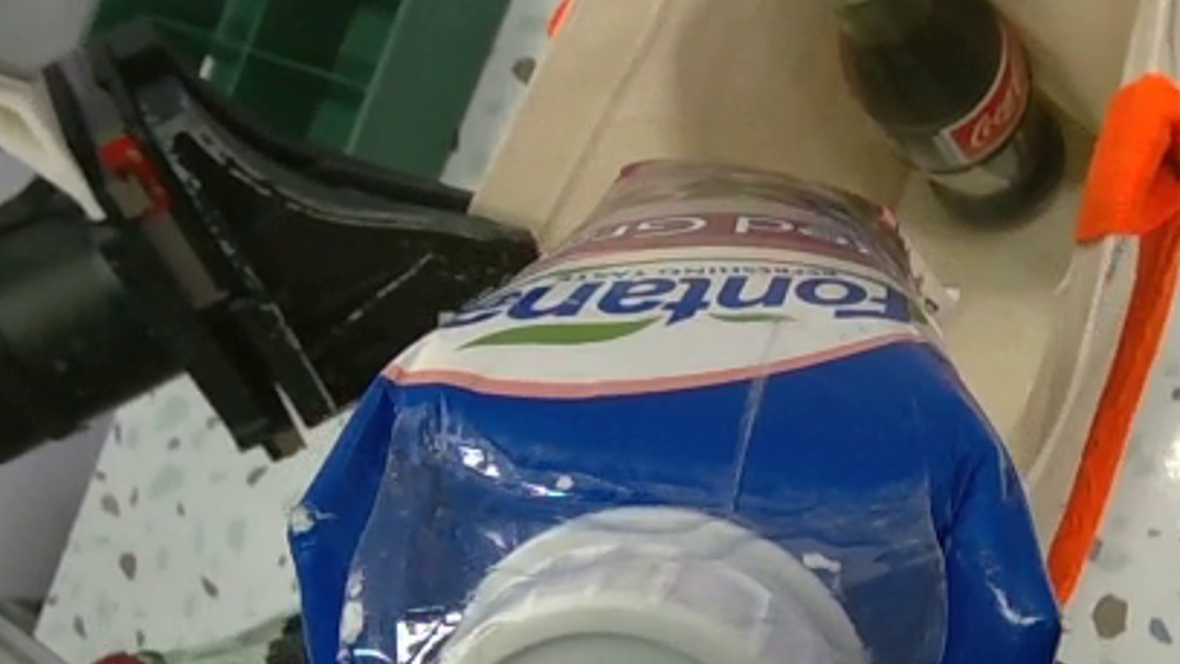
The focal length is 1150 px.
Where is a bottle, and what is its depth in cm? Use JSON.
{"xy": [937, 68], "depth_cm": 36.8}
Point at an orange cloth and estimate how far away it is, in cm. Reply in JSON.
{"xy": [1143, 195], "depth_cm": 26.1}
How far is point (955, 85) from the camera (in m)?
0.376
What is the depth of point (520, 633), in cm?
7.1
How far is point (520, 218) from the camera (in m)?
0.346
